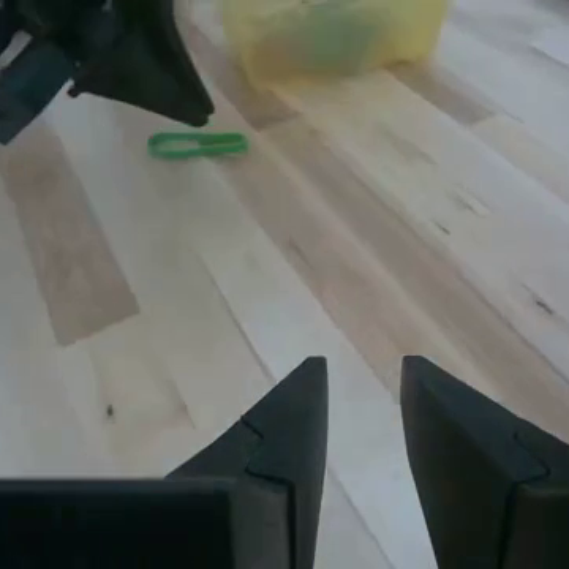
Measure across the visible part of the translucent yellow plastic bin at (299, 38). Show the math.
Real size: about 17.5 cm
Edge pixels: (229, 42), (435, 42)
Size in the image = 435 - 229 = 206 px
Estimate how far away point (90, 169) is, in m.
0.370
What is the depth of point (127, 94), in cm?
30.6
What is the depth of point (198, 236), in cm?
32.4
